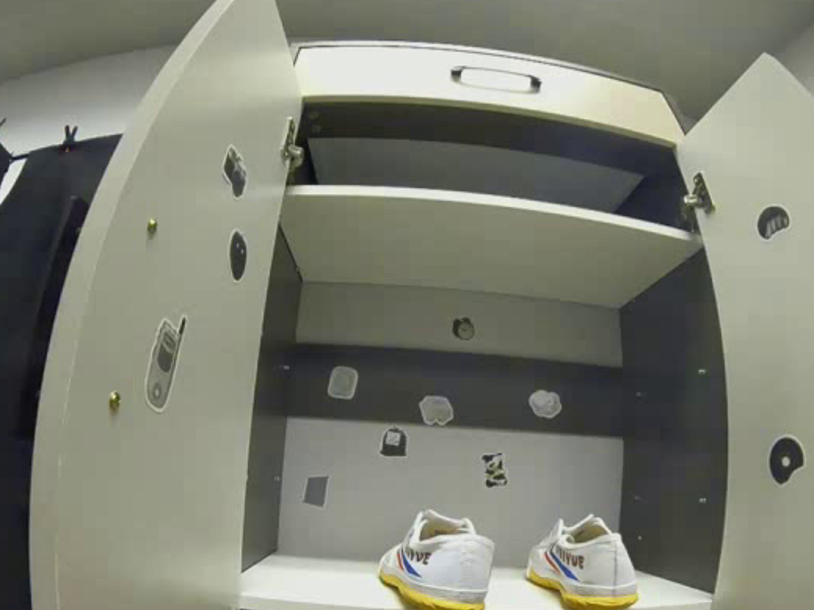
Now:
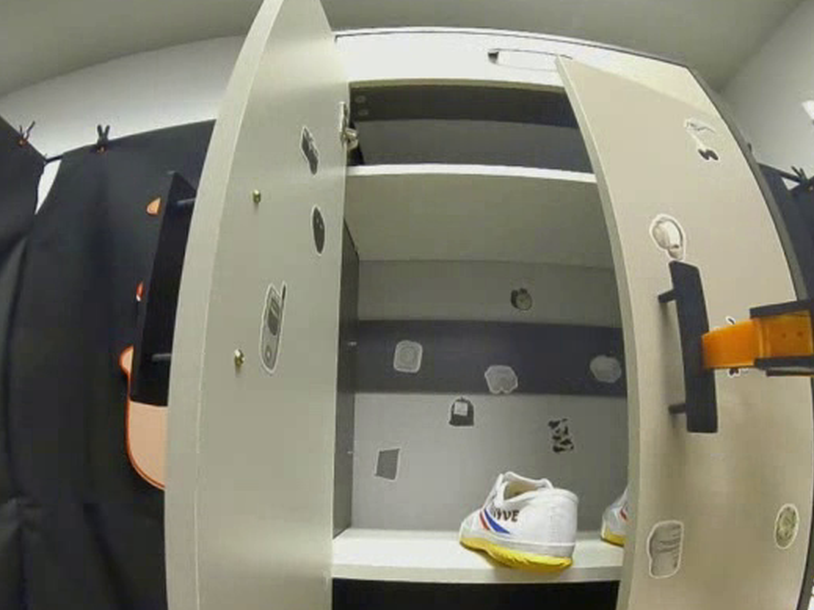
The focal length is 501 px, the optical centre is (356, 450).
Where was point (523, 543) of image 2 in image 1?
[431, 587]
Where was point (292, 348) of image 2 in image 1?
[194, 378]
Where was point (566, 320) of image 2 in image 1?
[508, 352]
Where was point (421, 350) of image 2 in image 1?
[356, 377]
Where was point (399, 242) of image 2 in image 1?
[343, 264]
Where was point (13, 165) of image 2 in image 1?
out of view
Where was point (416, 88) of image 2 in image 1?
[373, 105]
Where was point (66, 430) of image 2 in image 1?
[5, 435]
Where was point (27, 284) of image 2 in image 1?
out of view
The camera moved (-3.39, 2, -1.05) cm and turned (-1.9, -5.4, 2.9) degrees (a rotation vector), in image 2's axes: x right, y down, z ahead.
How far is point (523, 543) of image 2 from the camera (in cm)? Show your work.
Same point in image 1: (431, 587)
Lens distortion: too large to triangulate
Depth ≈ 38.3 cm
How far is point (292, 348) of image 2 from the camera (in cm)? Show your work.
Same point in image 1: (194, 378)
Lens distortion: too large to triangulate
Depth ≈ 30.5 cm
